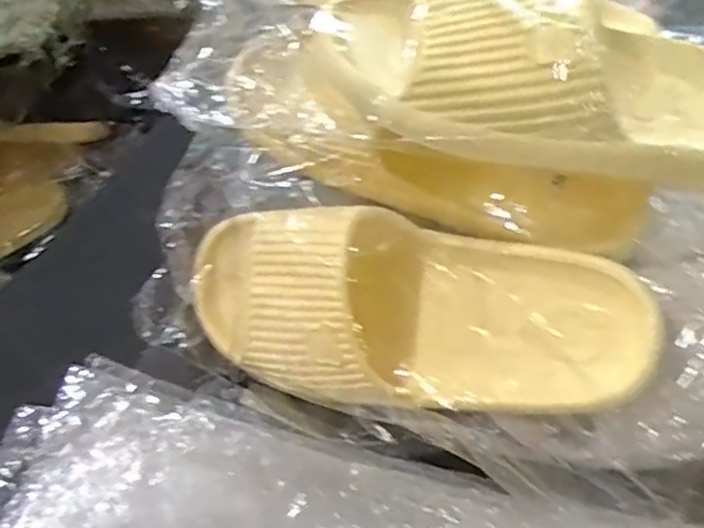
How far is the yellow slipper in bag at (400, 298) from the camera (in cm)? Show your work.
Edge pixels: (193, 301), (665, 325)
True size: about 24.9 cm
Apparent size = sqrt((665 - 193)^2 + (325 - 301)^2) = 473 px
Focal length: about 690 px
Depth = focal length * true size / apparent size = 690 * 24.9 / 473 = 36.3 cm
